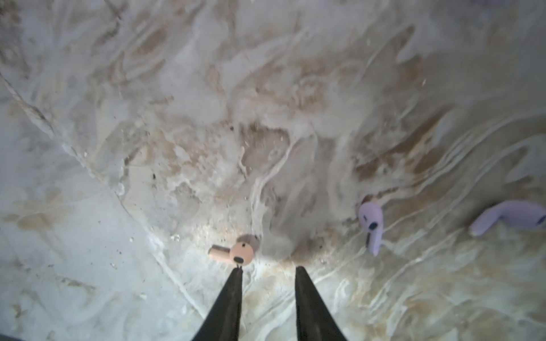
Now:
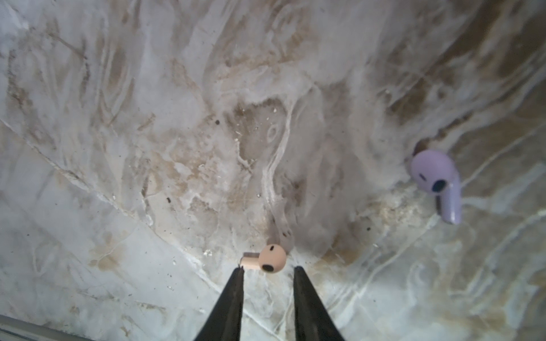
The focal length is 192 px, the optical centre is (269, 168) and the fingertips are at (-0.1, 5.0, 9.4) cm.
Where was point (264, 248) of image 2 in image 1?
[235, 244]
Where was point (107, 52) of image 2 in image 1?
[146, 26]
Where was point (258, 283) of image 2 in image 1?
[217, 276]
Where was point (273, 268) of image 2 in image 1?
[243, 261]
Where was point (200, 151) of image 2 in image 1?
[206, 145]
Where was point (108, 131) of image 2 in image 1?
[112, 91]
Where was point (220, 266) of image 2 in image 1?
[183, 253]
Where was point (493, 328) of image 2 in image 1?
[378, 335]
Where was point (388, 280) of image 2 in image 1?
[323, 289]
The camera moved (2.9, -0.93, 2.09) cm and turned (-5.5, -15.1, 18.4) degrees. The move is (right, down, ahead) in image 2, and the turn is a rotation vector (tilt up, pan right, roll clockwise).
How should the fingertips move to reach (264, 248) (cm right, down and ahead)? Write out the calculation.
In image 1: (235, 244)
Lens distortion: small
Corrected for the turn = (235, 244) rotated by (5.5, 15.1, -18.4) degrees = (308, 222)
Parallax in x = 308 - 264 = 44 px
Pixels from centre = 308 - 269 = 39 px
Depth = (focal length × move right - pixels from centre × move ahead) / parallax = (192 × 2.9 - 39 × 2.09) / 44 = (556.8 - 81.51) / 44 = 475.29 / 44 = 10.8 cm
Right of the camera ≈ -0.3 cm
Down from the camera ≈ 4.2 cm
Offset = (right, down, depth) - fingertips = (-0.3, 4.2, 10.8) - (-0.1, 5.0, 9.4) = (-0.2, -0.8, 1.4) cm
Between the fingers? no
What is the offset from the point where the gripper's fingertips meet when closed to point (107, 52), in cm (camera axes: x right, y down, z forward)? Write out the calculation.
In image 1: (146, 26)
Lens distortion: small
Corrected for the turn = (146, 26) rotated by (5.5, 15.1, -18.4) degrees = (167, 56)
Parallax in x = 167 - 107 = 60 px
Pixels from centre = 167 - 269 = -102 px
Depth = (focal length × move right - pixels from centre × move ahead) / parallax = (192 × 2.9 - (-102) × 2.09) / 60 = (556.8 - (-213.18)) / 60 = 769.98 / 60 = 12.8 cm
Right of the camera ≈ -10.9 cm
Down from the camera ≈ -7.3 cm
Offset = (right, down, depth) - fingertips = (-10.9, -7.3, 12.8) - (-0.1, 5.0, 9.4) = (-10.8, -12.3, 3.4) cm
Between the fingers? no
